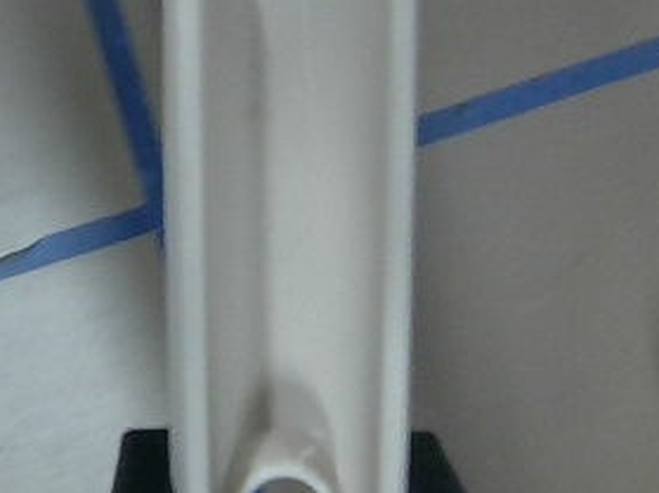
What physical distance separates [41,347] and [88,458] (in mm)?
45

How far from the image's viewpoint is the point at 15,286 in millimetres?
352

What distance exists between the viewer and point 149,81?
0.338 meters

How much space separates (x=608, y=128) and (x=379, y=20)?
0.251 m

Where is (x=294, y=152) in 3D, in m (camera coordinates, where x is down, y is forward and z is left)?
(-0.012, 0.143, 0.005)

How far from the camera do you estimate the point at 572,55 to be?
1.188ft

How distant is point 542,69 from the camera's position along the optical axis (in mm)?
362

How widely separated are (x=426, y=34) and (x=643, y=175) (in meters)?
0.091

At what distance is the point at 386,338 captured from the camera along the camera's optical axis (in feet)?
0.463

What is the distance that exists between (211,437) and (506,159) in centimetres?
24.3

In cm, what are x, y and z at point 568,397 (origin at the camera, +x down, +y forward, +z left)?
(5.4, 40.7, -8.4)

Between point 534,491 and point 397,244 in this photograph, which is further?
point 534,491

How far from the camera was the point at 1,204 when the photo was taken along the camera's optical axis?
342 millimetres

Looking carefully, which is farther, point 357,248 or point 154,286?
point 154,286

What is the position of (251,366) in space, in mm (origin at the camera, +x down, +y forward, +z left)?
(16, 146, 10)

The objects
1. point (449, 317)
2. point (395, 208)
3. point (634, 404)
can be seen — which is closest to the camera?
point (395, 208)

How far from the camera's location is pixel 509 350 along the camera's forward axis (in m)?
0.395

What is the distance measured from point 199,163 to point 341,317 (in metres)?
0.027

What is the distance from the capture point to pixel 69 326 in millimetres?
361

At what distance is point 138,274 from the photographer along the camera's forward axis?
35.9cm

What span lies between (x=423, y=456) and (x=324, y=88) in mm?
50

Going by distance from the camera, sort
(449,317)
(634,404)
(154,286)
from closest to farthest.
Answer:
(154,286) → (449,317) → (634,404)
